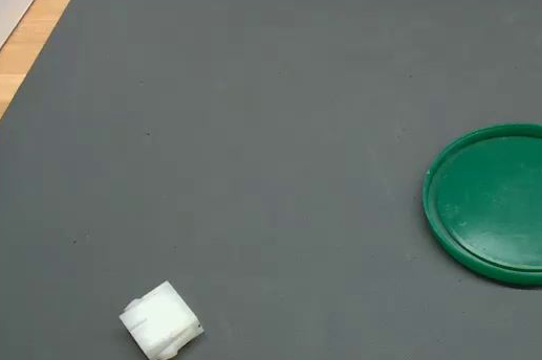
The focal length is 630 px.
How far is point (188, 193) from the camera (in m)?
0.309
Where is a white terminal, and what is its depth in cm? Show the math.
Location: (161, 320)
Endpoints: (143, 297), (180, 349)
Size in pixels = sqrt((180 - 143)^2 + (349 - 297)^2) = 64 px
Physical size ≈ 2.7 cm
Depth = focal length * physical size / size in pixels = 630 * 2.7 / 64 = 26.6 cm
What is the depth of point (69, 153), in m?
0.336
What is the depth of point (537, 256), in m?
0.261
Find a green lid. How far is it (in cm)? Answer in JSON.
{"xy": [527, 201], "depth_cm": 27.8}
